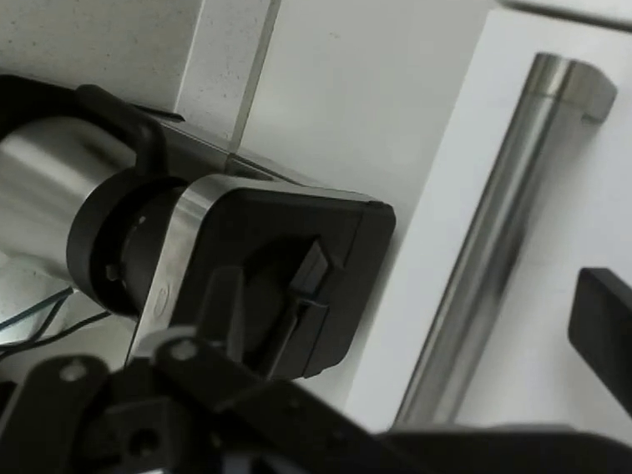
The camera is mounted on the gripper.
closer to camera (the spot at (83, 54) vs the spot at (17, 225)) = spot at (17, 225)
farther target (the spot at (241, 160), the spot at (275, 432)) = spot at (241, 160)
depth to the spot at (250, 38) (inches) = 28
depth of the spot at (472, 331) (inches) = 7
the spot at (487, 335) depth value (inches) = 7
